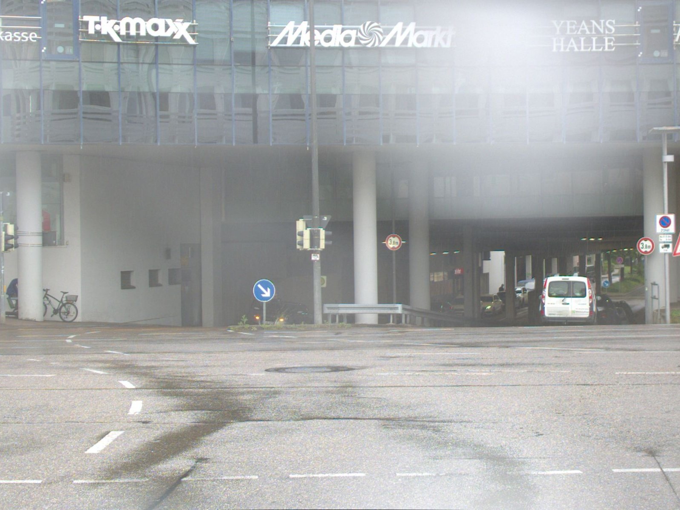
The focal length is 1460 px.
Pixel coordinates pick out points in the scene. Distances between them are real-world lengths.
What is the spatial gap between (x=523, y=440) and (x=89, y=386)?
7510 millimetres

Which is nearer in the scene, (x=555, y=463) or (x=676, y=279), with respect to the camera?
(x=555, y=463)

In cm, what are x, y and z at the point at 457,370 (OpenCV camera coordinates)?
(156, 153, 1940)

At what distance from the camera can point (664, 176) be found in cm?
5031

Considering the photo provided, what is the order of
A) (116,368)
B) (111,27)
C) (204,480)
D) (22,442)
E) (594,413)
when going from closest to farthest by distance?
(204,480), (22,442), (594,413), (116,368), (111,27)

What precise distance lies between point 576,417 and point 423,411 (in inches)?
65.5

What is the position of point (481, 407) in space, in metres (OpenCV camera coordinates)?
(1.37, 1.47, 14.12)

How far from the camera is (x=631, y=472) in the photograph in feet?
32.1

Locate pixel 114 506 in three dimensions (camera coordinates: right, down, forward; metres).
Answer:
(-1.33, 1.47, 8.57)

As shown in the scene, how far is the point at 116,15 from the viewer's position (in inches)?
1750

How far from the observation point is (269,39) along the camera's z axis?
152 feet

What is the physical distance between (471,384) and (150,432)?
554cm

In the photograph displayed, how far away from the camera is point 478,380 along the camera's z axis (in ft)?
58.8

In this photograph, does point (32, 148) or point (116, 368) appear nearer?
point (116, 368)

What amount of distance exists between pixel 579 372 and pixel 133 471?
9666 millimetres

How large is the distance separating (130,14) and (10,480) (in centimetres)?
3665

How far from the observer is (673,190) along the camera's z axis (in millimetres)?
50312

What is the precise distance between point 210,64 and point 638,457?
121ft

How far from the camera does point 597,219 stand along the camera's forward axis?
2593 inches

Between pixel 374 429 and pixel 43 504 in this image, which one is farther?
pixel 374 429

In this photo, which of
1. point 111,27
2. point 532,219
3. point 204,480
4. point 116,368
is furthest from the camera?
point 532,219

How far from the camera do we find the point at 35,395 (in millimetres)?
16409

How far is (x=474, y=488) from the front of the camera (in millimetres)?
9072
